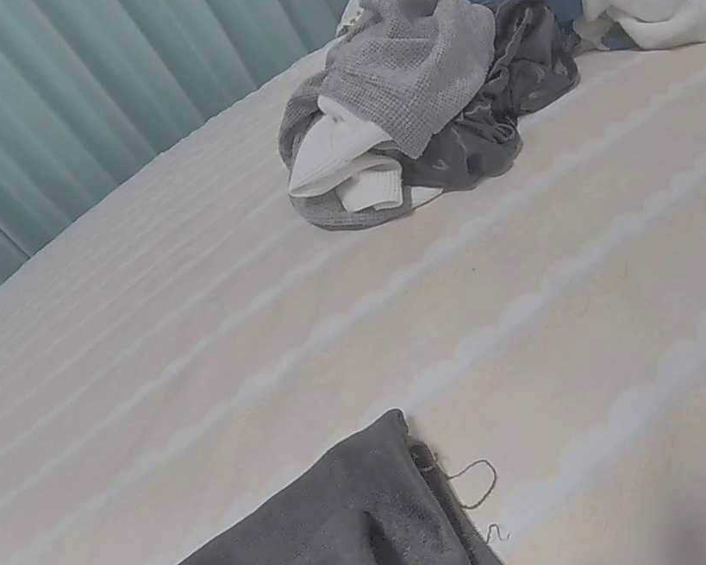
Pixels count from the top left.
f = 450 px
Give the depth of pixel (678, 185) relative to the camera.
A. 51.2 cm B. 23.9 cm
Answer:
B
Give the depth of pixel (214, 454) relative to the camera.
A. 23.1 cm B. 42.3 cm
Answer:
A
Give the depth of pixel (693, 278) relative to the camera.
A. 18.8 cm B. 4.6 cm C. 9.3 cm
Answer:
A
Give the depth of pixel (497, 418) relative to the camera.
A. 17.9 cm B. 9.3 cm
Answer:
A
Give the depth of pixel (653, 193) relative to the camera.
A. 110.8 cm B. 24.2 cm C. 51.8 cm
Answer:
B
